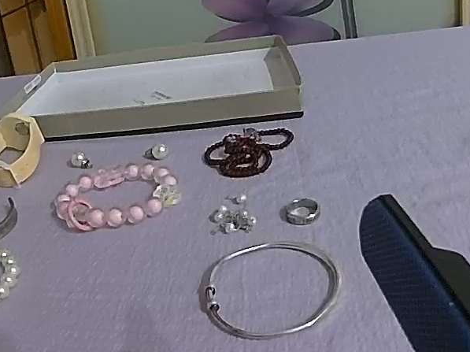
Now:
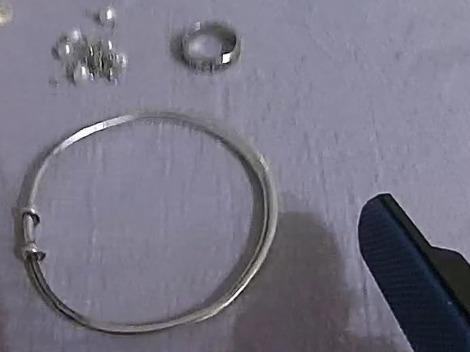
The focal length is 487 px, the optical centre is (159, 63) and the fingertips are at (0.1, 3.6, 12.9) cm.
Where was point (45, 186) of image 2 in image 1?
[216, 277]
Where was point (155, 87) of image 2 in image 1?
[273, 232]
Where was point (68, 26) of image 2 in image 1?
[218, 204]
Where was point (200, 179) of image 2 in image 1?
[300, 271]
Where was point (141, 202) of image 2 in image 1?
[269, 282]
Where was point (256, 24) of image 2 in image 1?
[330, 197]
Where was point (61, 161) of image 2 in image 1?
[224, 266]
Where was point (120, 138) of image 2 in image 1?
[256, 255]
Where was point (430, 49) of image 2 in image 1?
[435, 198]
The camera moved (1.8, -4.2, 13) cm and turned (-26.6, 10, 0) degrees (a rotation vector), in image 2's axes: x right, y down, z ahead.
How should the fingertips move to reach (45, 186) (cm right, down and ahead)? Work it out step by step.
Same point in image 1: (216, 277)
Lens distortion: too large to triangulate
Depth by eye ≈ 13.9 cm
Right of the camera ≈ -3.4 cm
Down from the camera ≈ 3.6 cm
Offset = (right, down, depth) − fingertips = (-3.4, 3.6, 13.9) − (0.1, 3.6, 12.9) = (-3.5, 0.0, 1.0) cm
Between the fingers? maybe
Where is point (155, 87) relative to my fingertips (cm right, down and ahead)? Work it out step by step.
Same point in image 1: (273, 232)
Lens distortion: too large to triangulate
Depth by eye ≈ 16.4 cm
Right of the camera = (x − centre x) × depth / focal length = (155 − 159) × 16.4 / 487 = -0.1 cm
Down from the camera = (y − centre y) × depth / focal length = (87 − 63) × 16.4 / 487 = 0.8 cm
Offset = (right, down, depth) − fingertips = (-0.1, 0.8, 16.4) − (0.1, 3.6, 12.9) = (-0.2, -2.8, 3.5) cm
Between the fingers? no
